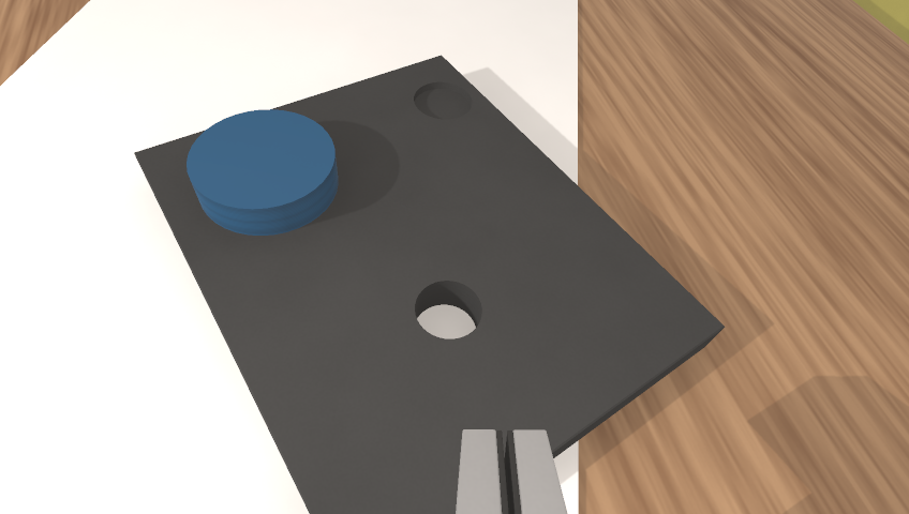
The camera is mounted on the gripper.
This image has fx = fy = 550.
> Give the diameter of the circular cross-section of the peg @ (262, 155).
4.7 cm
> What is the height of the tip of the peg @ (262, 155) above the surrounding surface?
1.3 cm
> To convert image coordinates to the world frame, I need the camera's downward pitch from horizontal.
53 degrees
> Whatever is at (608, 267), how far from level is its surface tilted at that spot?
0 degrees
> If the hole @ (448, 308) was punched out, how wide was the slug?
2.1 cm
